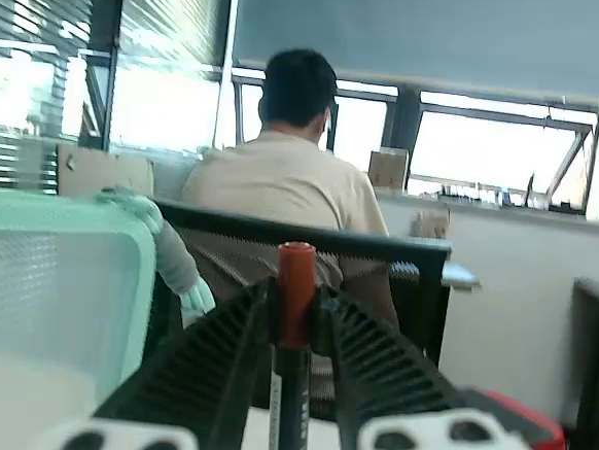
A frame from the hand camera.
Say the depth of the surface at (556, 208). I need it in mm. Approximately 2191 mm
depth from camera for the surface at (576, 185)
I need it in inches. Approximately 85.4 in
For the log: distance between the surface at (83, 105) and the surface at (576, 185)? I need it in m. Approximately 2.105 m
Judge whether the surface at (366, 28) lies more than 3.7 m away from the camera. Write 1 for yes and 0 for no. 0
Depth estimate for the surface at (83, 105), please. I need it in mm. Approximately 1249 mm
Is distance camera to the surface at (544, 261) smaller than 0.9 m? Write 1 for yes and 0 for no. 0
